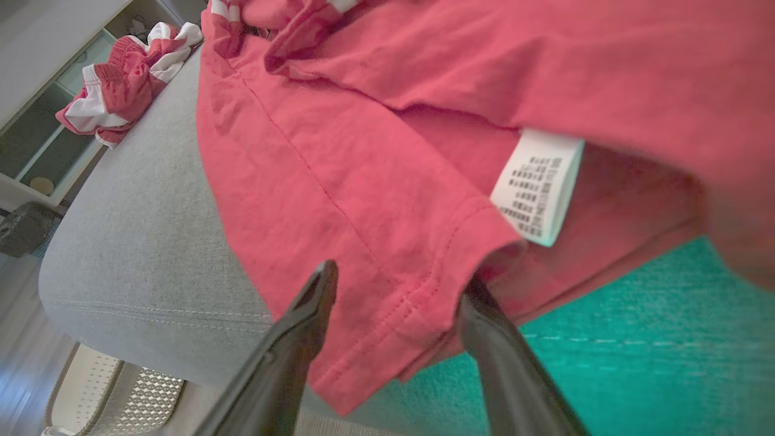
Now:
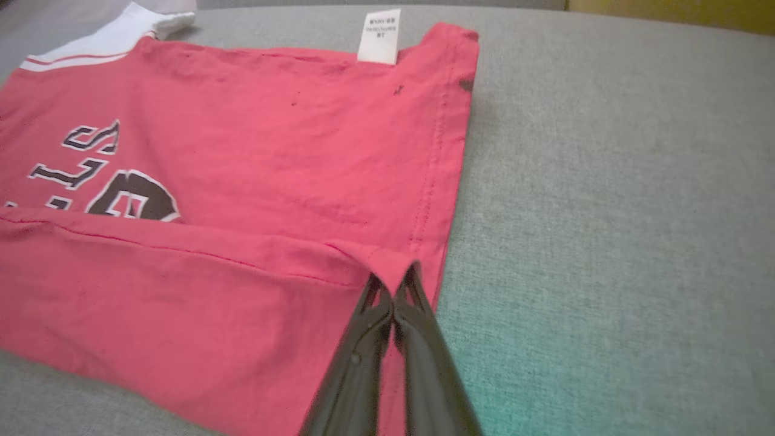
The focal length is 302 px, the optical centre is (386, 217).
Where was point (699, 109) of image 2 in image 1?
out of view
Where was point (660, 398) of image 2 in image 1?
out of view
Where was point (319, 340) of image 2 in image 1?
out of view
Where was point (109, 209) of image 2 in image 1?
out of view
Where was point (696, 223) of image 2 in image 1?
out of view
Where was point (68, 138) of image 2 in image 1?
out of view
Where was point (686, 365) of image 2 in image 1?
out of view
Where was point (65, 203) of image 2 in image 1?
out of view
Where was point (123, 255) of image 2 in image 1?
out of view
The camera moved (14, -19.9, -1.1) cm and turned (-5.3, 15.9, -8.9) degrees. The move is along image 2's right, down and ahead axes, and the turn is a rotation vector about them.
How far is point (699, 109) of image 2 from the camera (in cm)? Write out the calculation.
Same point in image 1: out of view, so can't triangulate
Estimated depth ≈ 17.9 cm
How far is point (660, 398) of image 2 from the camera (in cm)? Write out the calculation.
Same point in image 1: out of view, so can't triangulate
Estimated depth ≈ 11.3 cm
